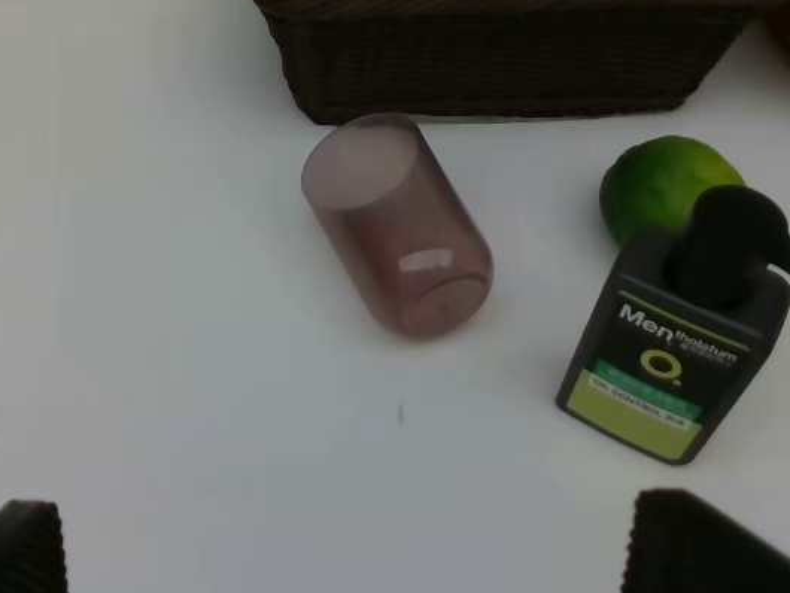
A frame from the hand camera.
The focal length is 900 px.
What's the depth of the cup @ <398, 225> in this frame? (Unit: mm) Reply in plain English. The depth of the cup @ <398, 225> is 409 mm.
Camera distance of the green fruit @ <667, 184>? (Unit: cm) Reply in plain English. The z-distance from the camera to the green fruit @ <667, 184> is 44 cm.
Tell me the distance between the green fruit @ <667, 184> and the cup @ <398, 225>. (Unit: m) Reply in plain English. The distance of the green fruit @ <667, 184> from the cup @ <398, 225> is about 0.14 m.
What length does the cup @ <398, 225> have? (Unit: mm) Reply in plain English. Lengthwise, the cup @ <398, 225> comes in at around 112 mm.
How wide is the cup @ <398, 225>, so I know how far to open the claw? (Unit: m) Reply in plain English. The width across the cup @ <398, 225> works out to 0.06 m.
